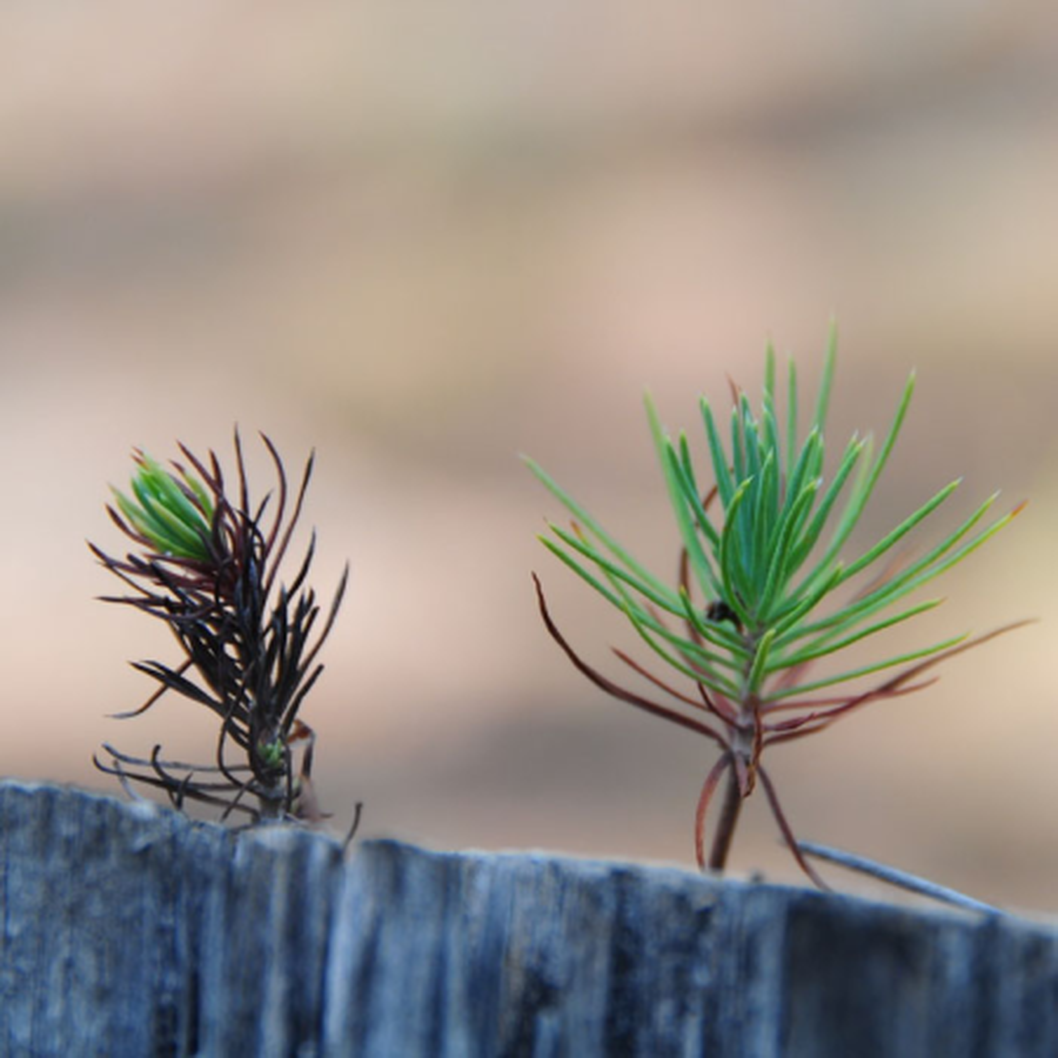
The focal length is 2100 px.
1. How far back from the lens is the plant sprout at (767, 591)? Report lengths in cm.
It's about 20.1 cm away.
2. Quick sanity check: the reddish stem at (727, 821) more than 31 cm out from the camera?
nope
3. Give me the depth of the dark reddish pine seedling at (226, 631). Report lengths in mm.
It's 201 mm away.
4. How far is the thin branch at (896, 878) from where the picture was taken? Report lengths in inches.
The depth is 8.0 in.
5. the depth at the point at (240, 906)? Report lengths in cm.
About 18.9 cm.
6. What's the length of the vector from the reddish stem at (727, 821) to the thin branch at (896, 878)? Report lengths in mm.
It comes to 18 mm.
